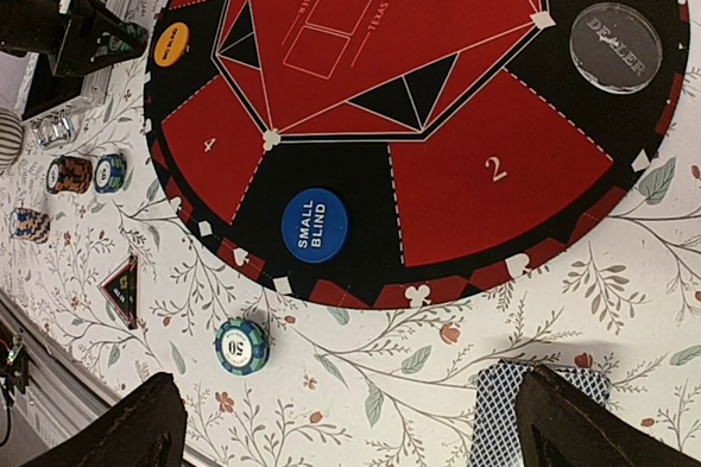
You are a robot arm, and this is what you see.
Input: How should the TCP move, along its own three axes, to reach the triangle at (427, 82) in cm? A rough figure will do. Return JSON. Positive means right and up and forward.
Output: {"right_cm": 5, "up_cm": 4, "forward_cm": 19}
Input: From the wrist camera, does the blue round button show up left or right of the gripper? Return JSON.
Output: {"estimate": "left"}
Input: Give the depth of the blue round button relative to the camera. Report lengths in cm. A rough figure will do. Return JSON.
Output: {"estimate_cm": 26}
